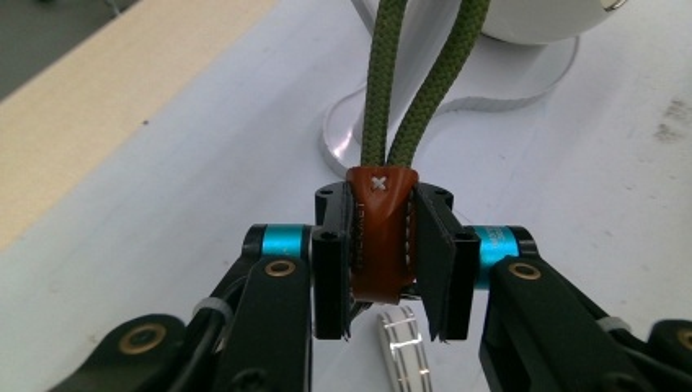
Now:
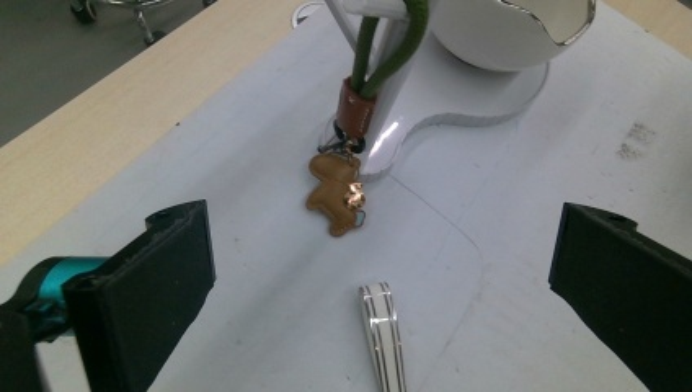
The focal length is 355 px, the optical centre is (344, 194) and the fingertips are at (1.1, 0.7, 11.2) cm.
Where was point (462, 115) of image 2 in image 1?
[485, 98]
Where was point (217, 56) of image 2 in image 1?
[190, 35]
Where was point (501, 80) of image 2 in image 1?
[527, 56]
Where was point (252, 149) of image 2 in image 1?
[239, 150]
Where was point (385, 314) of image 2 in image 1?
[409, 338]
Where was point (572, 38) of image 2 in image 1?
[620, 1]
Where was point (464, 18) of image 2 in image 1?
out of view
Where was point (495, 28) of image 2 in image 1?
out of view
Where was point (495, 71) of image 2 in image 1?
[522, 45]
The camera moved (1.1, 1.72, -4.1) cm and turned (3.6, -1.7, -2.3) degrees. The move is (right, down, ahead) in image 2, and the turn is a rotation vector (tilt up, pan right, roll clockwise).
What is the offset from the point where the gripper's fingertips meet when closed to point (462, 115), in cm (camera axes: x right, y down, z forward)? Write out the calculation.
Same point in image 1: (485, 98)
Lens distortion: small
Without the rotation = (485, 98) rotated by (-3.6, 1.7, 2.3) degrees = (499, 126)
Disparity in x = 499 - 462 = 37 px
Pixels from centre = 499 - 344 = 155 px
Depth = (focal length × move right - pixels from centre × move ahead) / disparity = (355 × 1.1 - 155 × (-4.1)) / 37 = (390.5 - (-635.5)) / 37 = 1026 / 37 = 27.7 cm
Right of the camera = (x - centre x) × depth / focal length = (462 - 344) × 27.7 / 355 = 9.2 cm
Down from the camera = (y - centre y) × depth / focal length = (115 - 194) × 27.7 / 355 = -6.2 cm
From the fingertips = (right, down, depth) - fingertips = (9.2, -6.2, 27.7) - (1.1, 0.7, 11.2) = (8.1, -6.9, 16.5) cm
Between the fingers? no
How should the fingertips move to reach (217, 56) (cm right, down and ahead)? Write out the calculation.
Same point in image 1: (190, 35)
Lens distortion: small
Without the rotation = (190, 35) rotated by (-3.6, 1.7, 2.3) degrees = (212, 57)
Disparity in x = 212 - 217 = -5 px, too small to triangulate
Depth ≈ 30.5 cm
Right of the camera ≈ -11.0 cm
Down from the camera ≈ -12.0 cm
From the fingertips = (right, down, depth) - fingertips = (-11.0, -12.0, 30.5) - (1.1, 0.7, 11.2) = (-12.1, -12.7, 19.3) cm
Between the fingers? no
